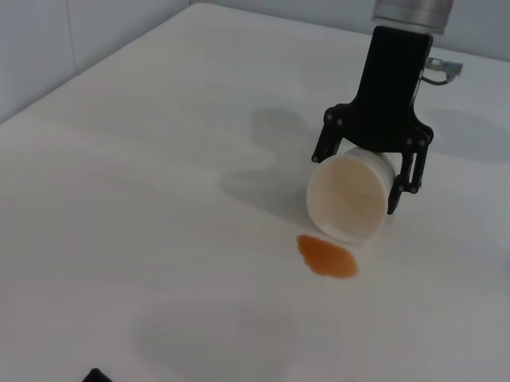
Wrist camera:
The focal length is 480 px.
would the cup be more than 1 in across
yes

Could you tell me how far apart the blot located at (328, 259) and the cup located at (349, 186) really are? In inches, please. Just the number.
2.5

